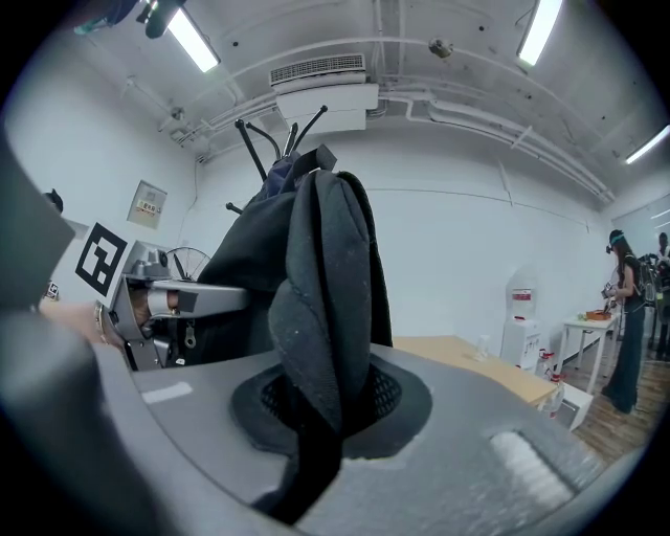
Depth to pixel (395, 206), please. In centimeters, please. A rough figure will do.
~141 centimeters
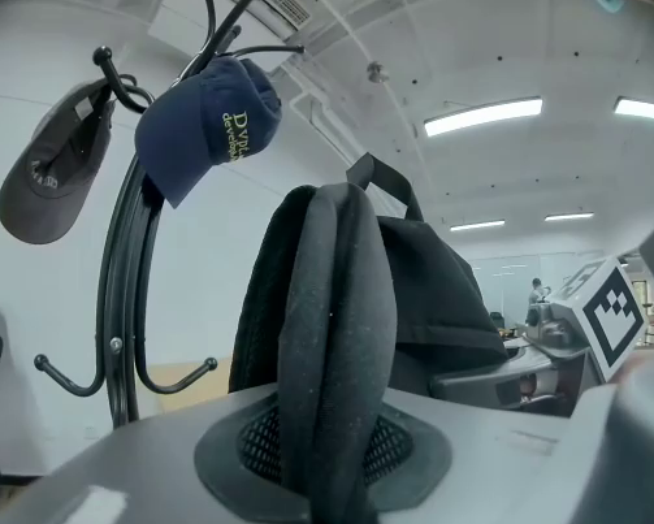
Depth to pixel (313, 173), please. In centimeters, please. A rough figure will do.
~219 centimeters
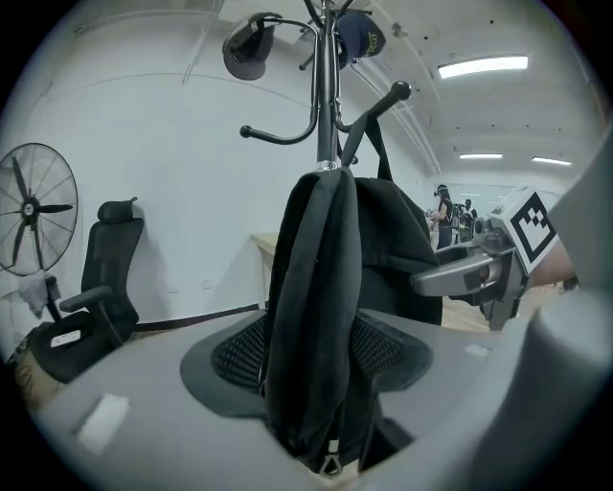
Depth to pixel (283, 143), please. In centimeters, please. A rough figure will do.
~20 centimeters
